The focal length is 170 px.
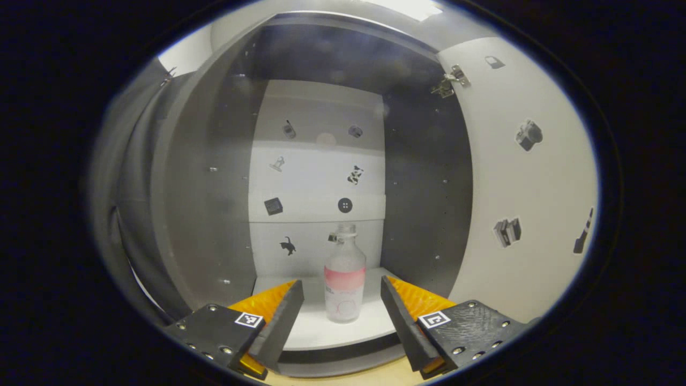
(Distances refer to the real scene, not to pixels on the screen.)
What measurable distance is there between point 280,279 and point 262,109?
507 millimetres

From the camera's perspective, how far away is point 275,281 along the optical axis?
0.355 m

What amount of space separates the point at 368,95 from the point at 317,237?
506 millimetres

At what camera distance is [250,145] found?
33.5 cm

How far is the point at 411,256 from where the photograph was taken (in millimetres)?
352

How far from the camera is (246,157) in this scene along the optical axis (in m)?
0.313

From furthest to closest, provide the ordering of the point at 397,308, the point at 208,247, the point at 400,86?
the point at 400,86, the point at 208,247, the point at 397,308

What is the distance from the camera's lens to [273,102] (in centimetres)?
37.2

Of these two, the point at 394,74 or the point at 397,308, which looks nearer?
the point at 397,308

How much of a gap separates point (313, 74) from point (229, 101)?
0.312 meters

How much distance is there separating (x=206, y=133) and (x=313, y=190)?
30.4cm

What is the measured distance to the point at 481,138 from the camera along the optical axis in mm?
180

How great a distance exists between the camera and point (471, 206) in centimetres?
21.1

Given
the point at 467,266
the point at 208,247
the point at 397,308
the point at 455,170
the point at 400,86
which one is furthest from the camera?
the point at 400,86

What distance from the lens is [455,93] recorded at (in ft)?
0.663

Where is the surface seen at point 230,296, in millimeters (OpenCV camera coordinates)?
(-150, 155, 156)

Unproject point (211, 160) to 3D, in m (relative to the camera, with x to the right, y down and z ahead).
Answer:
(-0.145, -0.045, 0.148)

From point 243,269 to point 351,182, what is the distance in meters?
0.346

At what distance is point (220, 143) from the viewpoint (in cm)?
16.4

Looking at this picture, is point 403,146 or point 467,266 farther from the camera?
point 403,146

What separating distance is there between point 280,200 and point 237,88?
0.948ft

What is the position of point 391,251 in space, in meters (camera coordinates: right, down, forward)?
(0.136, 0.174, 0.432)

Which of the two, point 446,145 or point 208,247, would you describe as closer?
point 208,247
